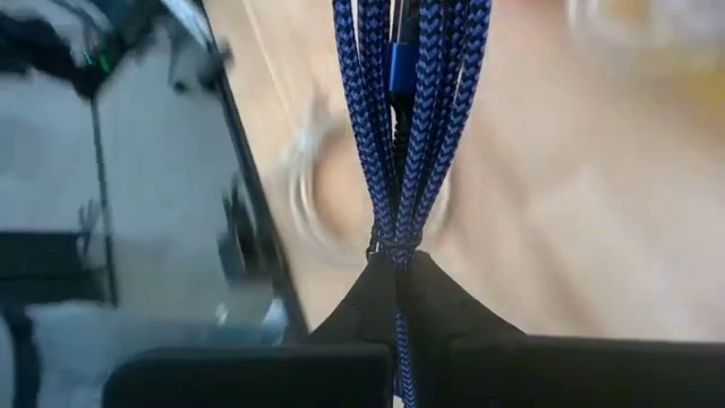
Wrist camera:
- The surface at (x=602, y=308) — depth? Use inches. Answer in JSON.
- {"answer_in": 8.5}
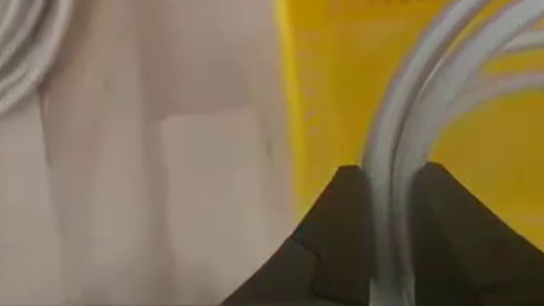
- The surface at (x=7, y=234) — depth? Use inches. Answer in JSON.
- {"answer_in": 10.3}
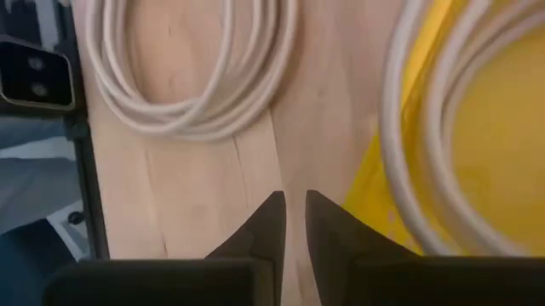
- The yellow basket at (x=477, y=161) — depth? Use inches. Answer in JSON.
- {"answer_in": 5.1}
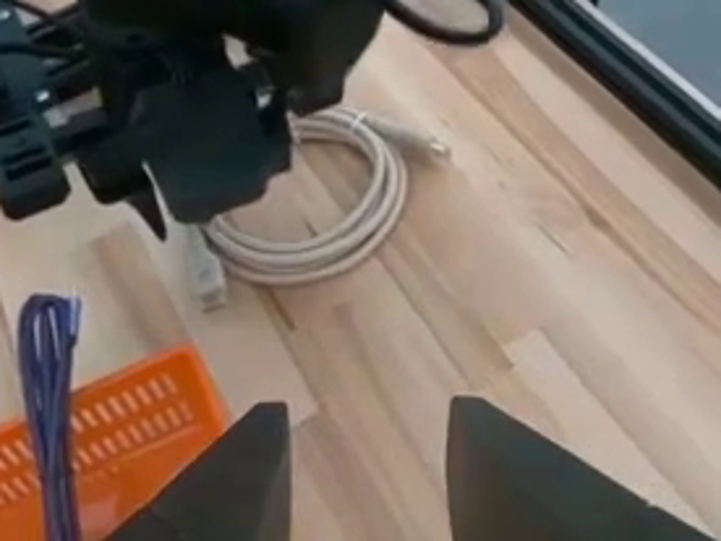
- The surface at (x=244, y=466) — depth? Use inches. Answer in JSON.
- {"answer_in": 3.2}
